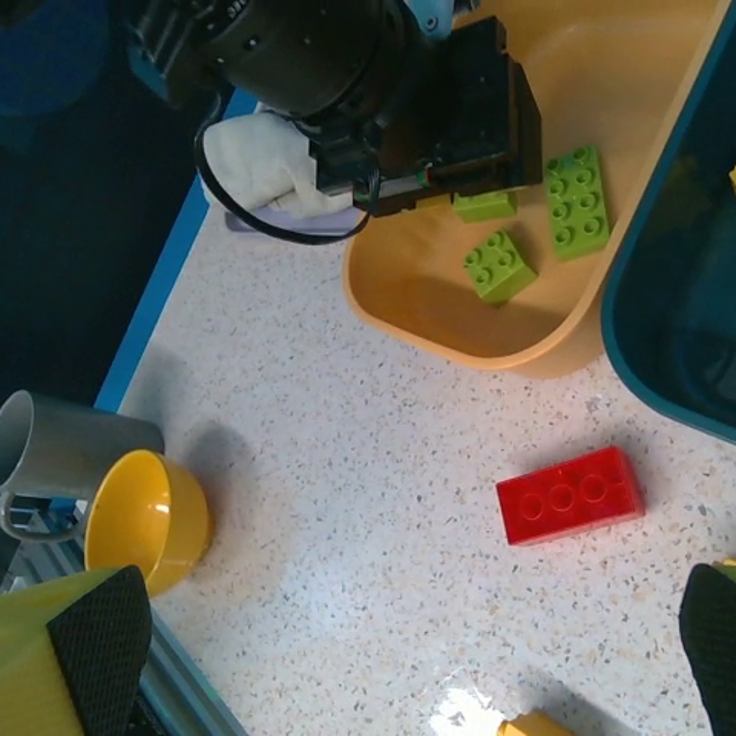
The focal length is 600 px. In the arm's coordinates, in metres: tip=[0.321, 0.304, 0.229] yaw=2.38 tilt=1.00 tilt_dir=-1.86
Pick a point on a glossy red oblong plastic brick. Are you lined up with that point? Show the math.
Glossy red oblong plastic brick: at (592, 491)
Going straight down, the gripper lands at: (704, 607)
Offset right in the picture ≈ -0.036 m
Offset up in the picture ≈ 0.050 m
Picture right, in the arm's axes = (cos(yaw), sin(yaw)) = (cos(2.38), sin(2.38)) = (-0.724, 0.690)
Picture up, in the arm's axes = (-sin(yaw), cos(yaw)) = (-0.690, -0.724)
Move = offset right × picture right + offset up × picture up = -0.036 × (-0.724, 0.690) + 0.050 × (-0.690, -0.724) = (-0.008, -0.061) m
Goal = tip + move = (0.321, 0.304) + (-0.008, -0.061) = (0.313, 0.243) m
Distance to move = √((-0.008)² + (-0.061)²) = 0.062 m
Lined up (within 0.02 m)? 0.062 ≥ 0.02, so no
